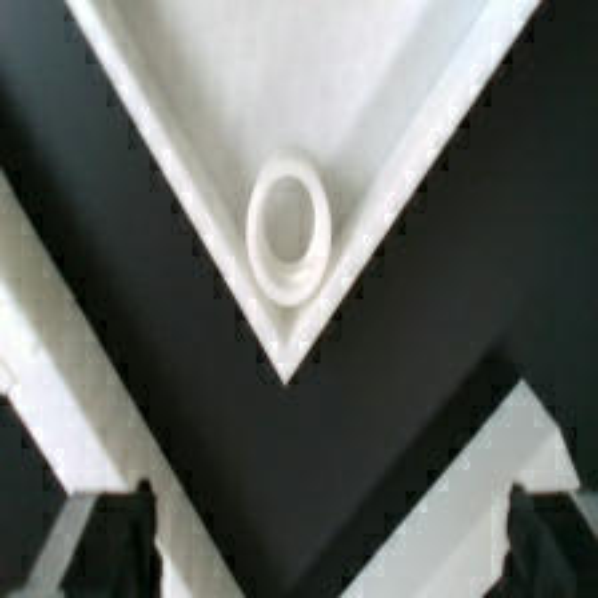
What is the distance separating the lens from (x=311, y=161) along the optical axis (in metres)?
0.183

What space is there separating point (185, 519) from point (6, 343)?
0.275ft

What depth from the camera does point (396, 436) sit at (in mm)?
208

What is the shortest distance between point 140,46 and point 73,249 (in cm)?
5.9

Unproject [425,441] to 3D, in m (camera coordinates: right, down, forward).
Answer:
(0.061, 0.041, 0.209)

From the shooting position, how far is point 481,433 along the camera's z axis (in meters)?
0.203

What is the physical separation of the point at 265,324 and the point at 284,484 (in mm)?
65

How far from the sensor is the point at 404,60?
0.178 metres

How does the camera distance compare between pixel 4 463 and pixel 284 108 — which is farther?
pixel 4 463

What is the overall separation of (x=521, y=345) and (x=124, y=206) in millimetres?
187

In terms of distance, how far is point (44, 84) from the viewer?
17.4 cm

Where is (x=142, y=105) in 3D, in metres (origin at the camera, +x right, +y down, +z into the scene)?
(-0.058, -0.038, 0.152)

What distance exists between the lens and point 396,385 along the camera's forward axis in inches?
8.01

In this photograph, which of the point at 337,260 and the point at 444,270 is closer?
the point at 337,260

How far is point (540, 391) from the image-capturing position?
0.685ft

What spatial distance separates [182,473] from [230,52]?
0.374 ft

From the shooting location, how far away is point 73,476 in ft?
0.567

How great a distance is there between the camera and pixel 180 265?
189 mm

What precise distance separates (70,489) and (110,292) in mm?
49

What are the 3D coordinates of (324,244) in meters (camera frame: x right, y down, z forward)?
(0.008, -0.011, 0.165)

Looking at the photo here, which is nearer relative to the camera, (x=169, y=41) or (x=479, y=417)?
(x=169, y=41)
